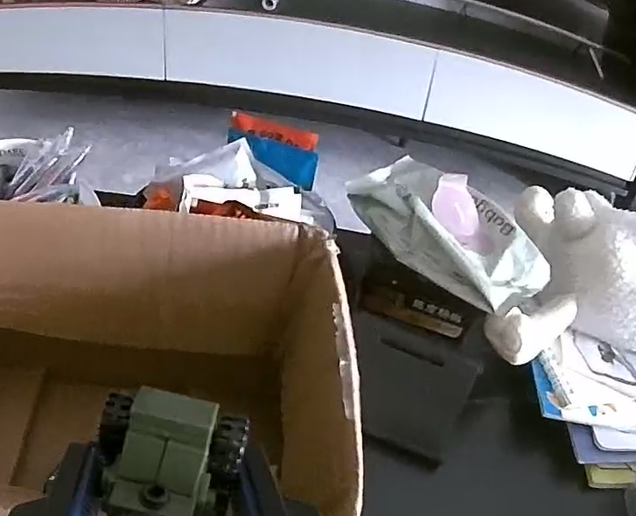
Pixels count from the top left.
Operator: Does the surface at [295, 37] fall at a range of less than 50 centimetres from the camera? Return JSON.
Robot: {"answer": false}
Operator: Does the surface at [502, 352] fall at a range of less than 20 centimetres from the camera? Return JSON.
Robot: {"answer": false}
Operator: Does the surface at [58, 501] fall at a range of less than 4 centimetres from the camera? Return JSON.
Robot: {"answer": false}
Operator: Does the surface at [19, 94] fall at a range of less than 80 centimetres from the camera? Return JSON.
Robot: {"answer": false}
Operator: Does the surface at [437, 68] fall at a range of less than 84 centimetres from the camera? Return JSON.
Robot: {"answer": false}
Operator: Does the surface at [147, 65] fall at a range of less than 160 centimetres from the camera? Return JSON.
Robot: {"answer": true}
